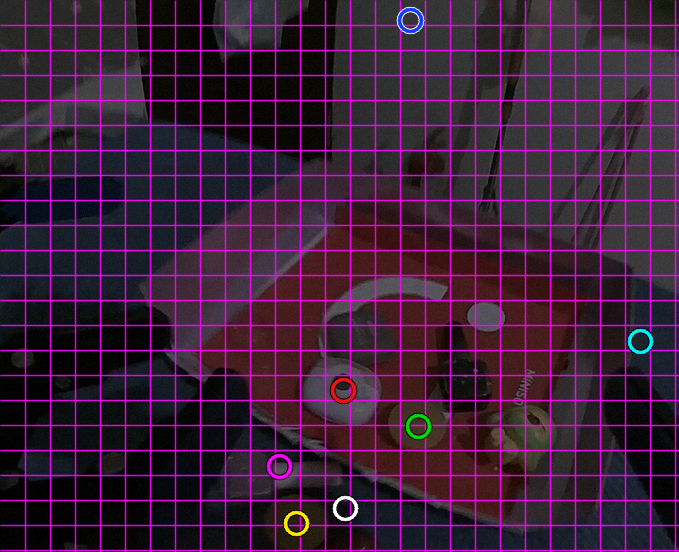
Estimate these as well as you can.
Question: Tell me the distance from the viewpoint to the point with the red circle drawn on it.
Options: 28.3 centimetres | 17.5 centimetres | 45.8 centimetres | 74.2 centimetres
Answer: 28.3 centimetres

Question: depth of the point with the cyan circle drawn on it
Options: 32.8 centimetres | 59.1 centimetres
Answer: 32.8 centimetres

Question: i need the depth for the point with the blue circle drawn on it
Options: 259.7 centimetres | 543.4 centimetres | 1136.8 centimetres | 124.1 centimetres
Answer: 124.1 centimetres

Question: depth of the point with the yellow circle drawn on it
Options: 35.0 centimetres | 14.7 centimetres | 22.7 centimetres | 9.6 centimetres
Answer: 22.7 centimetres

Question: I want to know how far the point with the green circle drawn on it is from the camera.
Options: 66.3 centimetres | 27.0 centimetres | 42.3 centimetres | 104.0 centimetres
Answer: 27.0 centimetres

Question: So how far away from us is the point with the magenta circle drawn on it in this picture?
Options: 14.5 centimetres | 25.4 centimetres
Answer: 25.4 centimetres

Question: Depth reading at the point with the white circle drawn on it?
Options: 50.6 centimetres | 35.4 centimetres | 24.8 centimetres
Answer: 24.8 centimetres

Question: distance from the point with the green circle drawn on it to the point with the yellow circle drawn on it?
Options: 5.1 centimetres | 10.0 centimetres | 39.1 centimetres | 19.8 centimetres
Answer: 10.0 centimetres

